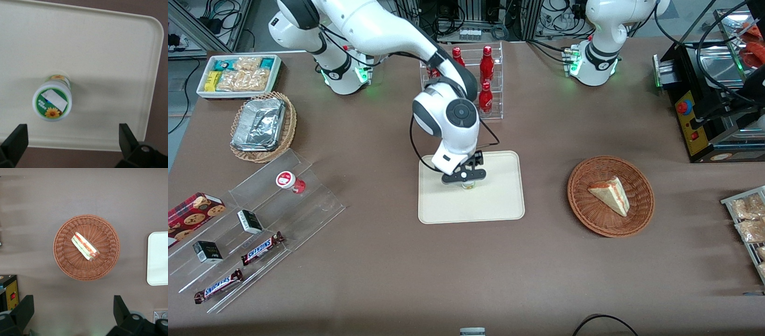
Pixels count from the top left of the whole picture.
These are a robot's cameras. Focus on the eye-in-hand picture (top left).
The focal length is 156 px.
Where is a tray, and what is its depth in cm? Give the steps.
Pixel: (122, 54)
Opposite edges: (50, 148), (59, 4)
Size in the image = √((59 − 50)² + (148 − 4)²) = 144 px
Physical size ≈ 27.5 cm
Depth = focal length × physical size ÷ size in the image = 156 × 27.5 ÷ 144 = 29.8 cm
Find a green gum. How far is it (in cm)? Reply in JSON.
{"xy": [52, 101], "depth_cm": 21.3}
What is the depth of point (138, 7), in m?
0.286
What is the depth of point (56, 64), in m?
0.288
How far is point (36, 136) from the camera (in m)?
0.310
